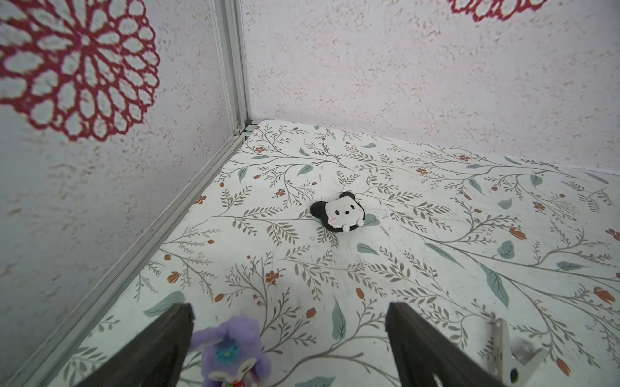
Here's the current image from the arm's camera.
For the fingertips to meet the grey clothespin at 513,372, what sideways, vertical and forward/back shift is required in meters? 0.162 m right; 0.096 m down; 0.024 m forward
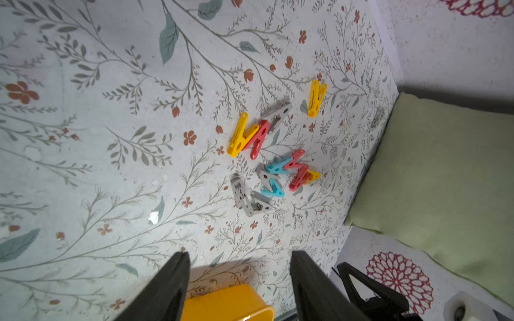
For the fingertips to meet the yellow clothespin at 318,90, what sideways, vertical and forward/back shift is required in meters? 0.131 m right; 0.046 m up; 0.271 m forward
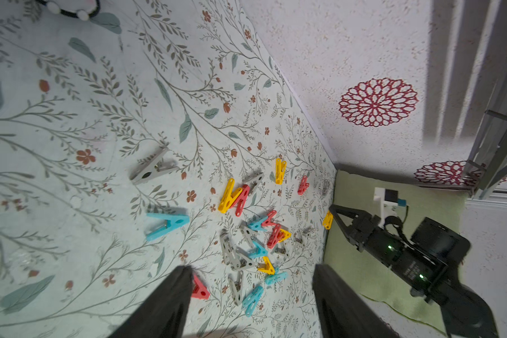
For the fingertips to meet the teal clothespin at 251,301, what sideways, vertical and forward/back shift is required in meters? 0.012 m left; 0.301 m down; 0.160 m forward
